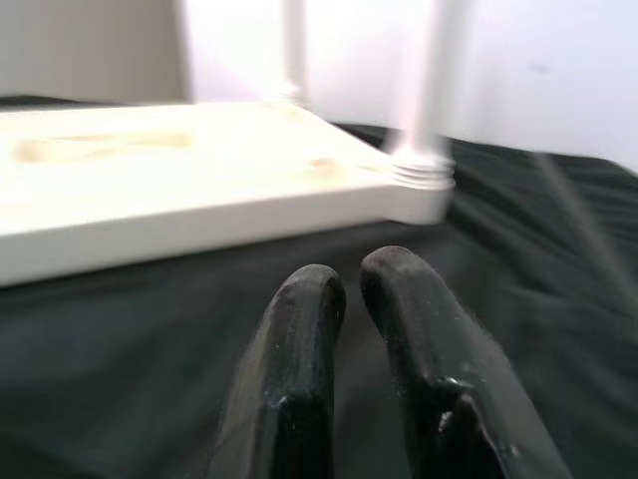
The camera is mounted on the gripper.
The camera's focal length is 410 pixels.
1. Does pixel x=358, y=86 fall at a range of less than 50 inches from the camera?
yes
2. pixel x=119, y=234 vs pixel x=74, y=398, which is further away
pixel x=119, y=234
3. please estimate depth for pixel x=542, y=300
9 inches
4. What's the camera's distance to pixel x=440, y=83?
10 inches
5. What's the range from the camera to pixel x=164, y=366?
7 inches
